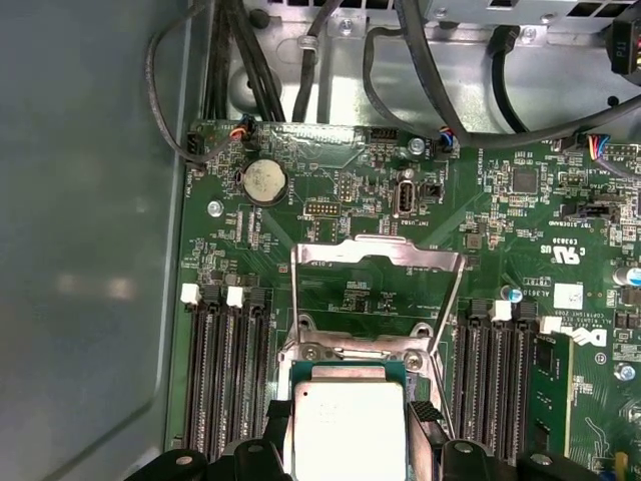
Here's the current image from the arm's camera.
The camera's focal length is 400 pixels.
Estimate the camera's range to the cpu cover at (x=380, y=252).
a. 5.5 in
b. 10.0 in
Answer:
a
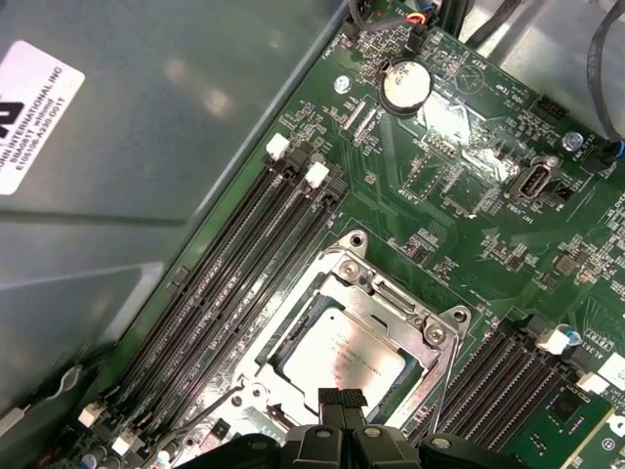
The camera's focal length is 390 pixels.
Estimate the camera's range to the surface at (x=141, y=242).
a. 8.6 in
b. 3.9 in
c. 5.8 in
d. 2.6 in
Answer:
c
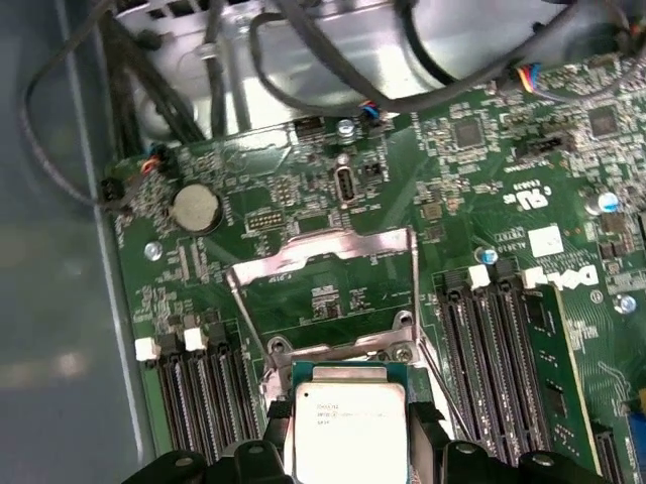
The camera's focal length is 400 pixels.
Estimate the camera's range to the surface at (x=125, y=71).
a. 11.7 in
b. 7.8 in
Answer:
b
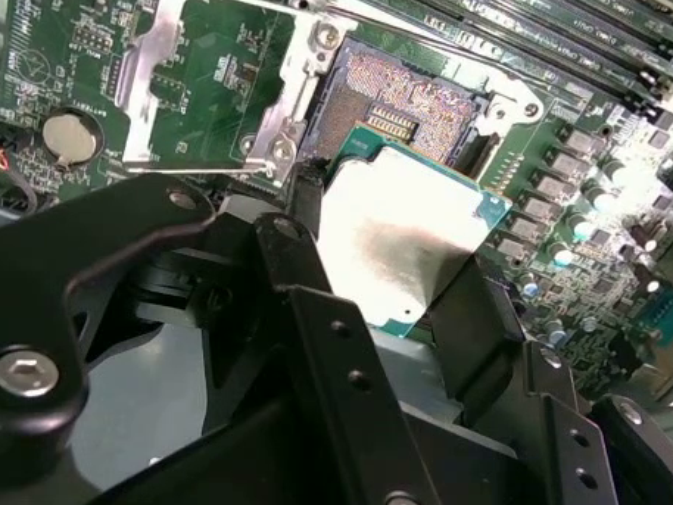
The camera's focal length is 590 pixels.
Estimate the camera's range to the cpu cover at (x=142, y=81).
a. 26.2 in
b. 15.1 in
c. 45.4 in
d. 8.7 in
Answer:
d
